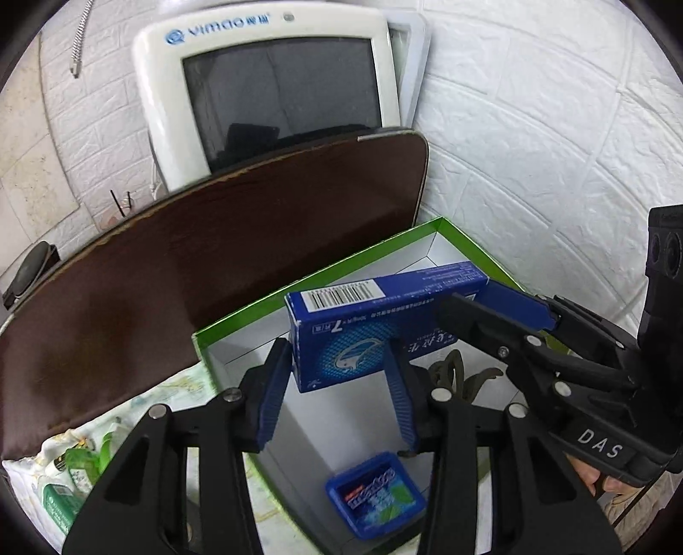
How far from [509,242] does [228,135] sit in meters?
0.247

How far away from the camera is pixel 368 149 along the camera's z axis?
165 mm

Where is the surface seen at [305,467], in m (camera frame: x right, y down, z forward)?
(-0.030, 0.148, 0.165)

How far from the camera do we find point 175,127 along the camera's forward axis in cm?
11.1

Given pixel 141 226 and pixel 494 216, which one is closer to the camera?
pixel 141 226

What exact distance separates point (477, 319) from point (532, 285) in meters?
0.171

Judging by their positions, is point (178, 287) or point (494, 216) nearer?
point (178, 287)

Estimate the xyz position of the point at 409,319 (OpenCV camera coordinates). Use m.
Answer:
(0.029, 0.018, 0.110)

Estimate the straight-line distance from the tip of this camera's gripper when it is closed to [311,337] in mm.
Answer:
38

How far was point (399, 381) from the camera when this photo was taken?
0.289ft

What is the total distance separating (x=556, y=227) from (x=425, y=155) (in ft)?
0.434

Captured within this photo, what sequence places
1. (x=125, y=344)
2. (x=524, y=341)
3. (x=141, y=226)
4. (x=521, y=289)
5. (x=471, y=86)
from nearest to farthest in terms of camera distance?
(x=524, y=341), (x=141, y=226), (x=125, y=344), (x=471, y=86), (x=521, y=289)

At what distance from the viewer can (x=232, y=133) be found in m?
0.138

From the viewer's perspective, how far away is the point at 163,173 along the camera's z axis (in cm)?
12.6

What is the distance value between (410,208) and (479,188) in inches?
2.86

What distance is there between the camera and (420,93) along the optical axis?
199 millimetres

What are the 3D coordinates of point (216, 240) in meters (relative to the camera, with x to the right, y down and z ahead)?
(-0.075, -0.023, 0.139)

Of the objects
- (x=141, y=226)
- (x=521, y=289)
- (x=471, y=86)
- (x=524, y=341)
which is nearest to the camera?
(x=524, y=341)

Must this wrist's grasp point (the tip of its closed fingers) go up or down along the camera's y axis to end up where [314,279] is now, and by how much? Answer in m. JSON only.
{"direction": "up", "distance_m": 0.034}

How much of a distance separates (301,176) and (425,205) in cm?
17.2

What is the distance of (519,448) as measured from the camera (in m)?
0.046

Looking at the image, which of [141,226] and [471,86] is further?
[471,86]

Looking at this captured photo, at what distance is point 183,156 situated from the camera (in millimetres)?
124

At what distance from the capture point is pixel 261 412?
2.81 inches

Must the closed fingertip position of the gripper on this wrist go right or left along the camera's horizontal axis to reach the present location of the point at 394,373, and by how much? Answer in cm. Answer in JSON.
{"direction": "right", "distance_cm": 2.0}

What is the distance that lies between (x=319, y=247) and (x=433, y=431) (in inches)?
6.44

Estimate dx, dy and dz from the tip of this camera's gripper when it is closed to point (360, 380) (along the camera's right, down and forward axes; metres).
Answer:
(0.015, 0.053, 0.084)
